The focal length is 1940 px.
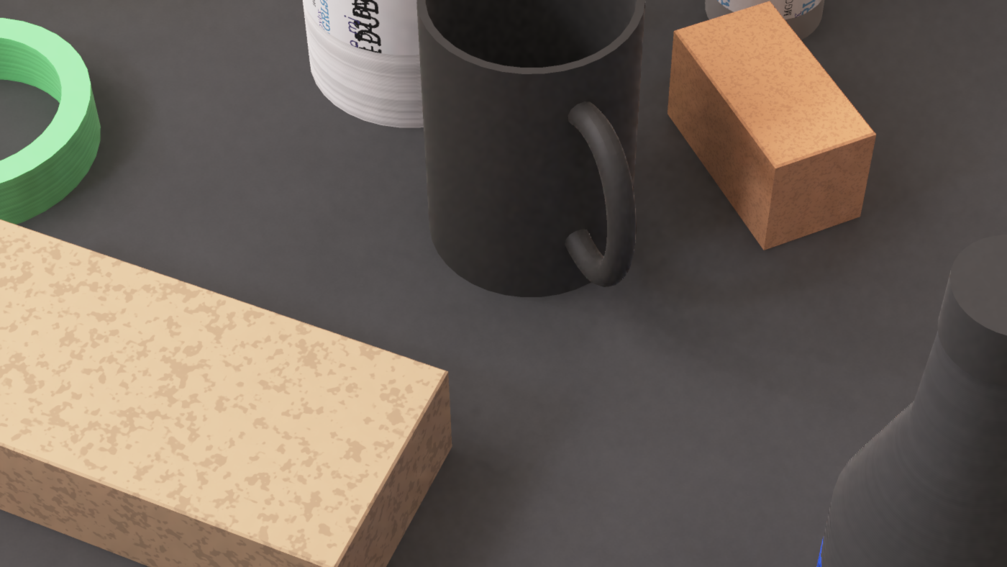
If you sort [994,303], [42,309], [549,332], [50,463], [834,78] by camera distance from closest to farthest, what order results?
1. [994,303]
2. [50,463]
3. [42,309]
4. [549,332]
5. [834,78]

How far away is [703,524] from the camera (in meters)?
0.662

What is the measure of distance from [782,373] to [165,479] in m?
0.227

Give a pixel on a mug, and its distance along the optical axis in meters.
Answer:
(531,139), 0.664 meters

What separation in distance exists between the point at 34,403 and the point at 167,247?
0.120 meters

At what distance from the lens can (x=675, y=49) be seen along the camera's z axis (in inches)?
29.91

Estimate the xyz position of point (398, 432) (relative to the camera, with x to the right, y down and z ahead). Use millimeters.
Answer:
(-34, 49, 632)

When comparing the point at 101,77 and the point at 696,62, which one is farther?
the point at 101,77

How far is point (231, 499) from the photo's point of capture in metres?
0.616

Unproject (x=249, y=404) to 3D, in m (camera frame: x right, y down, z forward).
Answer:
(-0.084, 0.040, 0.640)

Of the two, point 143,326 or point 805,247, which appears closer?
point 143,326

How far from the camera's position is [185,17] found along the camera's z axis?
831mm

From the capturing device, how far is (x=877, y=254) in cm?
74.0

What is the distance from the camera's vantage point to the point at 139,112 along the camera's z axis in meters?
0.793

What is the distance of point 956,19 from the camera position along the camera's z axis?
82.6cm

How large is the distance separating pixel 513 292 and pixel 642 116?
4.28 inches

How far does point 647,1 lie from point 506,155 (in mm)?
191

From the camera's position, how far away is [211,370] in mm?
650
